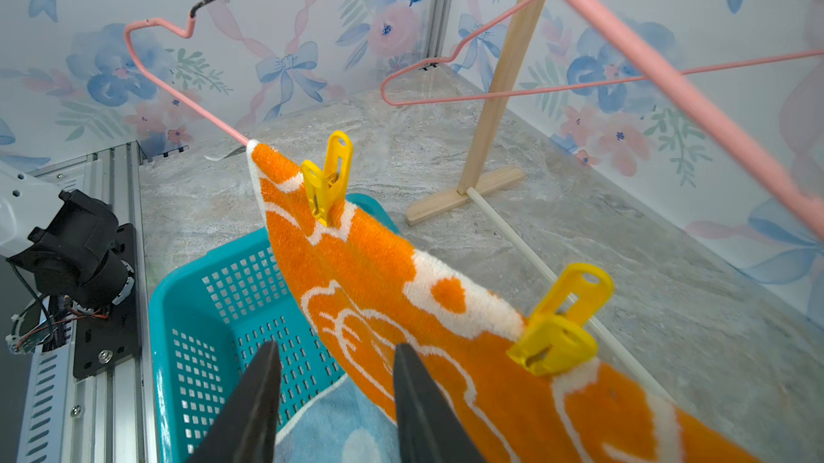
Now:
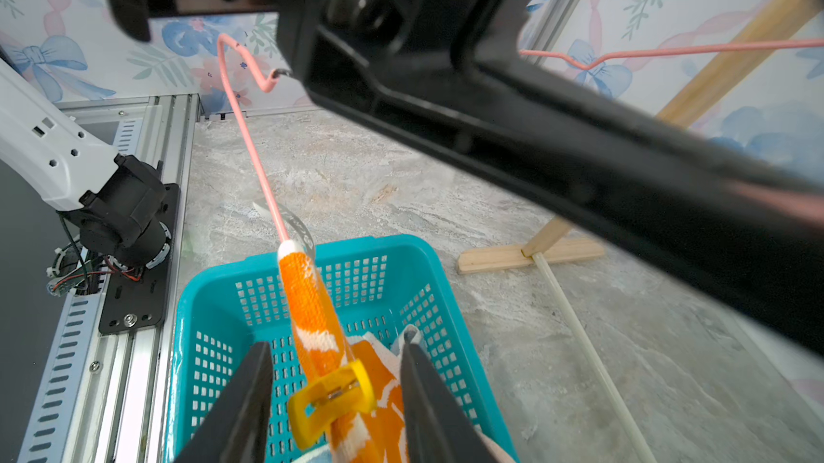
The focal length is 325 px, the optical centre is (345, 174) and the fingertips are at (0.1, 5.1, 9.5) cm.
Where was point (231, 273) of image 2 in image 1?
[196, 269]
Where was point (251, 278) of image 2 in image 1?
[217, 269]
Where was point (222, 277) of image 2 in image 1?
[187, 275]
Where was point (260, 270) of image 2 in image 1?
[224, 258]
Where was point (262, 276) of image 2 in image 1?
[226, 265]
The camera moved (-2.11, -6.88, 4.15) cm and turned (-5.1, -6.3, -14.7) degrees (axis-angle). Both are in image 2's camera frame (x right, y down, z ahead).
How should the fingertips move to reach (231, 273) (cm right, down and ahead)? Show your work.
Same point in image 1: (196, 269)
Lens distortion: small
Corrected for the turn = (196, 269) rotated by (5.1, 6.3, 14.7) degrees = (225, 201)
Parallax in y = 201 - 273 = -72 px
Pixels from centre = 201 - 174 = 27 px
Depth = (focal length * move down - pixels from centre * move ahead) / parallax = (325 * (-6.88) - 27 * 4.15) / (-72) = (-2236 - 112.05) / (-72) = -2348.05 / (-72) = 32.6 cm
Right of the camera ~ -11.4 cm
Down from the camera ~ 9.3 cm
From the fingertips = (right, down, depth) - fingertips = (-11.4, 9.3, 32.6) - (0.1, 5.1, 9.5) = (-11.5, 4.2, 23.1) cm
Is that point where the fingertips would close? no
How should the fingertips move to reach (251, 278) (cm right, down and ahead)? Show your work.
Same point in image 1: (217, 269)
Lens distortion: small
Corrected for the turn = (217, 269) rotated by (5.1, 6.3, 14.7) degrees = (243, 207)
Parallax in y = 207 - 278 = -71 px
Pixels from centre = 207 - 174 = 33 px
Depth = (focal length * move down - pixels from centre * move ahead) / parallax = (325 * (-6.88) - 33 * 4.15) / (-71) = (-2236 - 136.95) / (-71) = -2372.95 / (-71) = 33.4 cm
Right of the camera ~ -9.6 cm
Down from the camera ~ 10.0 cm
From the fingertips = (right, down, depth) - fingertips = (-9.6, 10.0, 33.4) - (0.1, 5.1, 9.5) = (-9.7, 4.9, 23.9) cm
Is that point where the fingertips would close? no
